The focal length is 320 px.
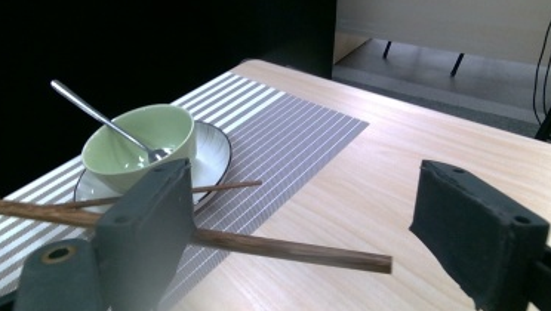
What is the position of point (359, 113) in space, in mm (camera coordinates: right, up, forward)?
(116, 59, 447)

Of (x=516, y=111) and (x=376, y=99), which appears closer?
(x=376, y=99)

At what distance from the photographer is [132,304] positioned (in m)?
0.07

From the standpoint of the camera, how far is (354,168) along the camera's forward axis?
1.204 ft

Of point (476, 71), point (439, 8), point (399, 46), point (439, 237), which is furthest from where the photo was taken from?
point (399, 46)

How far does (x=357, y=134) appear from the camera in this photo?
1.351 ft

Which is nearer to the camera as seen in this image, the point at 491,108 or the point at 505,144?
the point at 505,144

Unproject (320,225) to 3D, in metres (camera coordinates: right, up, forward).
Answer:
(0.044, -0.069, 0.314)

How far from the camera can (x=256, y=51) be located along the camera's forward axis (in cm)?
177.8

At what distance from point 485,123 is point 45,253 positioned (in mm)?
1650

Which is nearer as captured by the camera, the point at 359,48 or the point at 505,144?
the point at 505,144

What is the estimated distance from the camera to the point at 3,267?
330mm

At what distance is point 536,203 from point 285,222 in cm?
23.8

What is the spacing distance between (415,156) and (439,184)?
30.7 cm

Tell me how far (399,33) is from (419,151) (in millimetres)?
1369

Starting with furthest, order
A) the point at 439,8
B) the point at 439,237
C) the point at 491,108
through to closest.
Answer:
the point at 491,108 > the point at 439,8 > the point at 439,237

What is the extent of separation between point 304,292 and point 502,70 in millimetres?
1921

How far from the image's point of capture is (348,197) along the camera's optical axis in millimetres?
336

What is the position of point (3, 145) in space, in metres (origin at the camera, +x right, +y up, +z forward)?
(-0.875, 0.031, 1.030)

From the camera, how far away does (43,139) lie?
1.11m

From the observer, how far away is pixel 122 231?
0.209 ft

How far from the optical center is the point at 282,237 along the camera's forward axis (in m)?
0.31

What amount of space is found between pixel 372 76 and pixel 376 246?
1.70 m
